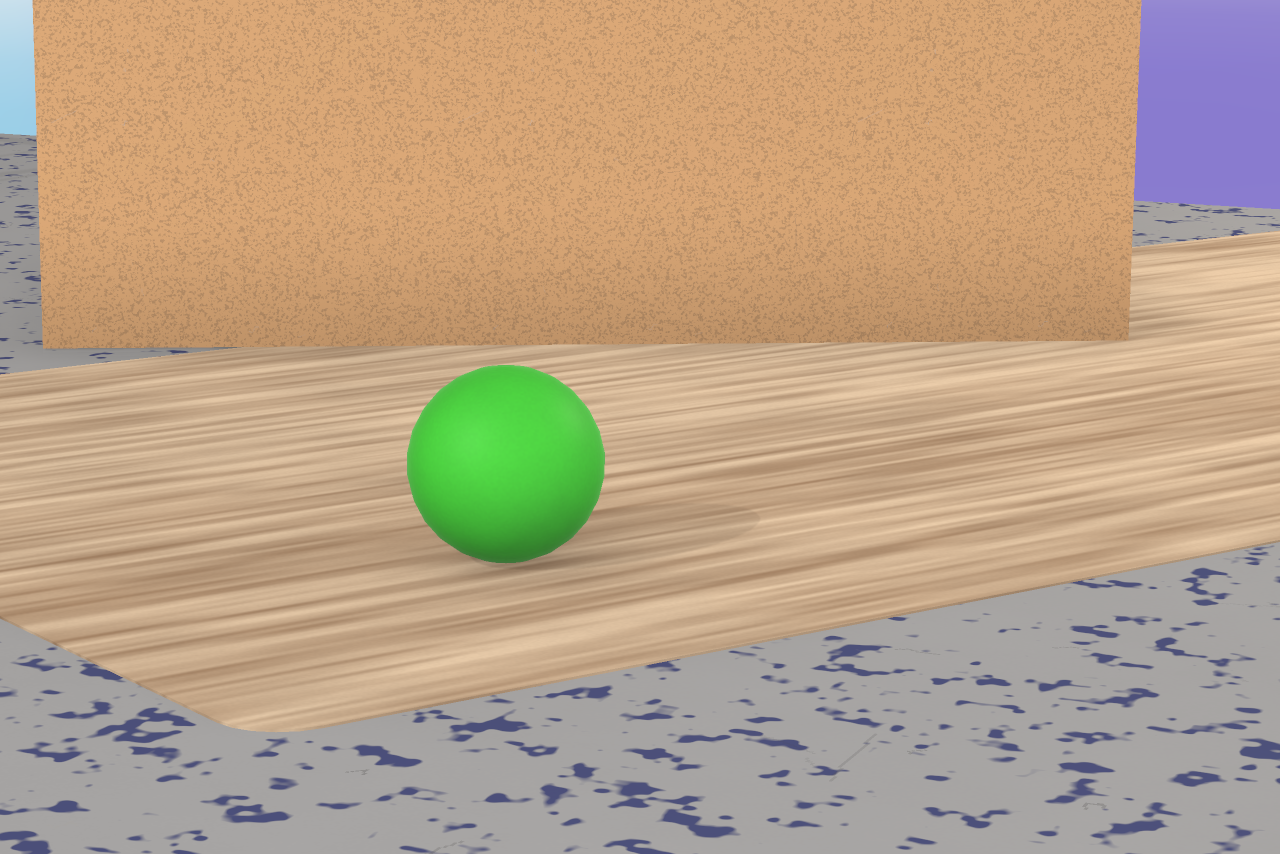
1. The surface at <25, 174> and the ball at <505, 463>: which of them is farther from the lens?
The surface at <25, 174>
2. camera to the surface at <319, 78> longer than camera to the surface at <419, 657>?
Yes
3. Give me the depth of the surface at <16, 531>. (Unit: inches)
26.2 inches
4. Report the depth value at the surface at <346, 366>. (Unit: inches)
33.6 inches
